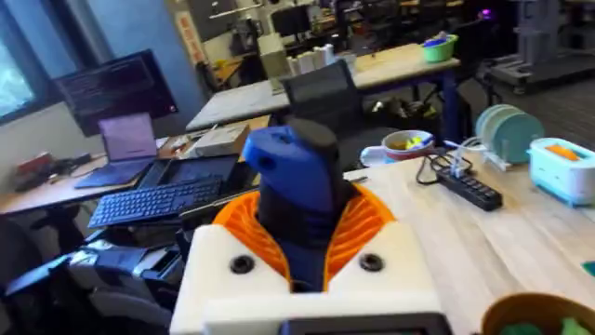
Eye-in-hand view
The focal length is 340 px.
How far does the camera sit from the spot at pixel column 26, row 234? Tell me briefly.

Roughly 1.45 m.

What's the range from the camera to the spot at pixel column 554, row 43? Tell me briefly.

Somewhere near 2.89 m.

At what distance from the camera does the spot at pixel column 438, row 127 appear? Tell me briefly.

Estimated at 2.28 m.

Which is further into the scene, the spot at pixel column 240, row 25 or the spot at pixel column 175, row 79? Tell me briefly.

The spot at pixel column 240, row 25 lies farther out.

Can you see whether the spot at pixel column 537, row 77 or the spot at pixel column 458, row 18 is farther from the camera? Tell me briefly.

That would be the spot at pixel column 458, row 18.

